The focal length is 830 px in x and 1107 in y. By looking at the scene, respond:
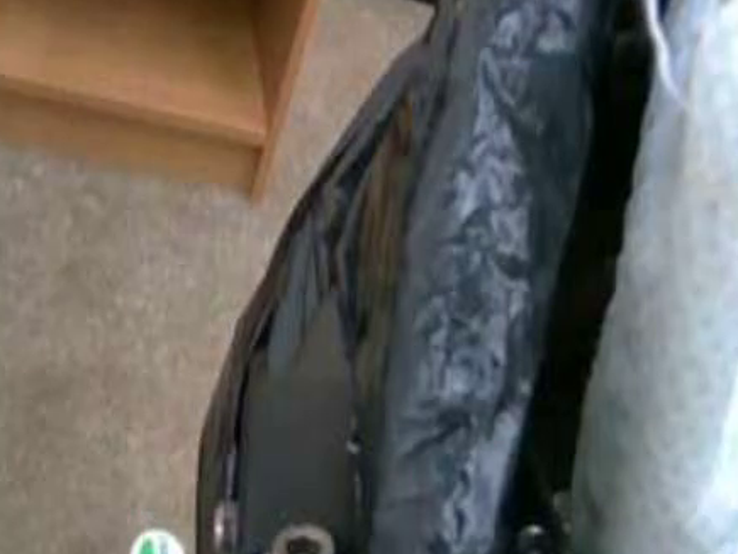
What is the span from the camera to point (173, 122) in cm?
79.7

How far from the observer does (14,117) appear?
0.760 metres

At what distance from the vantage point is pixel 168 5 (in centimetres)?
87.0

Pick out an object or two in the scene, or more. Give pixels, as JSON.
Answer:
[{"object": "crinkled black liner", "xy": [441, 260]}]

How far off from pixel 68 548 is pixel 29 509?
3.7 centimetres

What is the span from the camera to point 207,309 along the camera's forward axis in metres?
0.775

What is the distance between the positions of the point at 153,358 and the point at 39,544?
17.3cm

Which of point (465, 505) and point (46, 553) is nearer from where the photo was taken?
point (465, 505)

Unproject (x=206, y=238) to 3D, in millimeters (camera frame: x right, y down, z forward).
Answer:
(-166, -29, 823)

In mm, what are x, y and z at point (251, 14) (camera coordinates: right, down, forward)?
(-131, -214, 910)

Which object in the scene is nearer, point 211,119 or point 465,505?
point 465,505

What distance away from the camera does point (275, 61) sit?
826mm

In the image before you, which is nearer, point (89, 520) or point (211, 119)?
point (89, 520)

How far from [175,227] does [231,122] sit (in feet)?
0.313

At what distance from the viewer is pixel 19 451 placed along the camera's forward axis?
2.021ft

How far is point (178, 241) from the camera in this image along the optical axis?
80.4 centimetres

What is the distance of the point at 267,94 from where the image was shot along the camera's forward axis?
0.842 meters

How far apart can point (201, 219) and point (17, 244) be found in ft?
0.606
